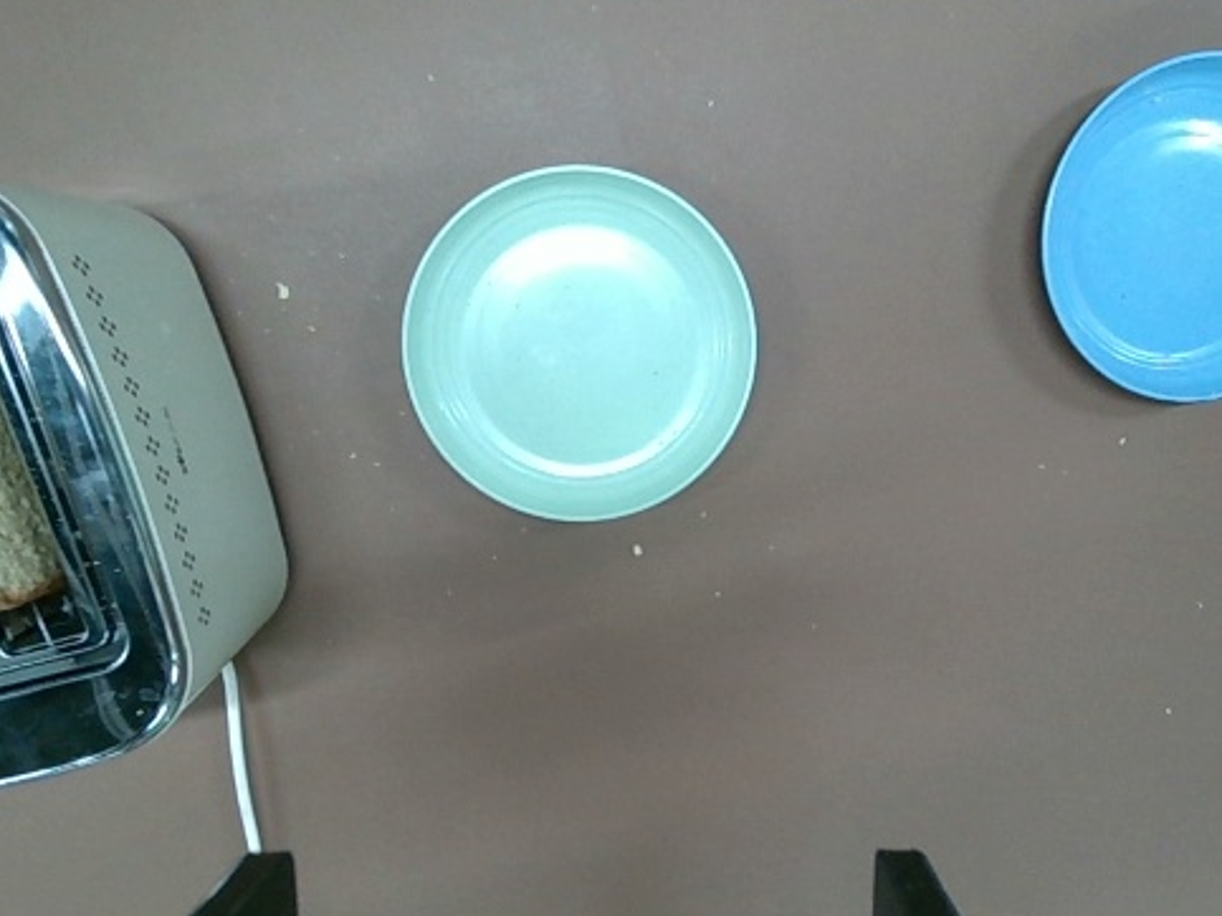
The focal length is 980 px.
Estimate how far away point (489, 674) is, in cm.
61.0
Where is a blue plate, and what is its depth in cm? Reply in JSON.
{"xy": [1203, 226], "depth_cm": 58.4}
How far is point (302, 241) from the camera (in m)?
0.548
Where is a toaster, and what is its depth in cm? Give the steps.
Position in the image: (77, 299)
Opposite edges: (59, 196), (59, 770)
Size in pixels = 770 - 196 = 574 px
Physical size ≈ 24.5 cm
Distance from the camera = focal length · physical size / size in pixels = 980 · 24.5 / 574 = 41.8 cm
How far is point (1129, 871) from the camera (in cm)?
68.0
